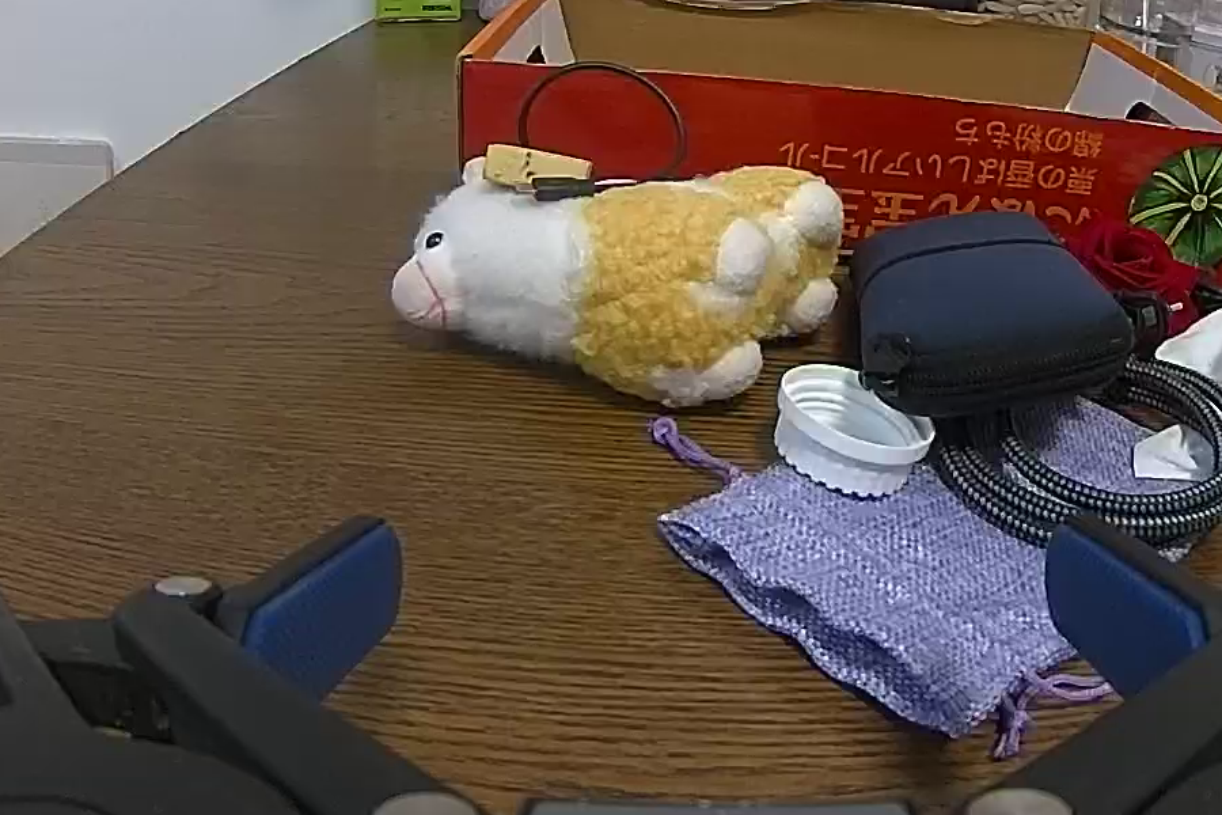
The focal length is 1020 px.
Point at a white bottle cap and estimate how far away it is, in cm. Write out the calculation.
Location: (850, 432)
Edges: (779, 391), (909, 477)
Apparent span = √((909 - 779)² + (477 - 391)²) = 156 px
Actual span ≈ 3.9 cm
Depth = focal length × actual span / apparent span = 1020 × 3.9 / 156 = 25.5 cm
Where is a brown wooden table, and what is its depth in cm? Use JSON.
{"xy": [192, 344], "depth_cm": 29.5}
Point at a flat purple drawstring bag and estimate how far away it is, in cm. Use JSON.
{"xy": [871, 588], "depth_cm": 20.8}
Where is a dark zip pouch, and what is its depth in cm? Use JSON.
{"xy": [986, 317], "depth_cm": 25.3}
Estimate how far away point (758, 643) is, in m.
0.21
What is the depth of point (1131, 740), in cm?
6.9
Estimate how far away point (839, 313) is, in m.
0.35
